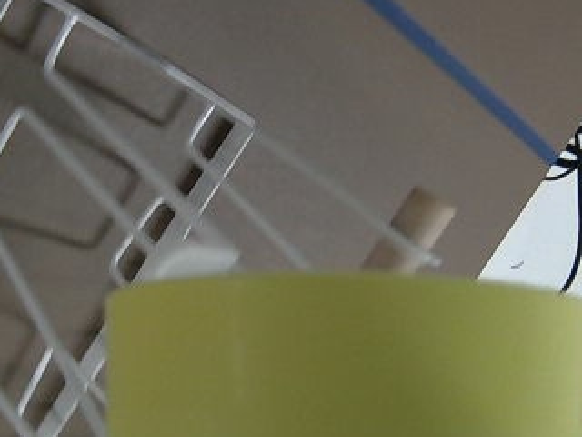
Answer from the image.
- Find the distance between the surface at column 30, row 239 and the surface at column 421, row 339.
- About 0.282 m apart.
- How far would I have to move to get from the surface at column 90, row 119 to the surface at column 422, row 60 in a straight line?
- I get 0.192 m.
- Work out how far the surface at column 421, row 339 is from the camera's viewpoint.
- Maybe 0.110 m.
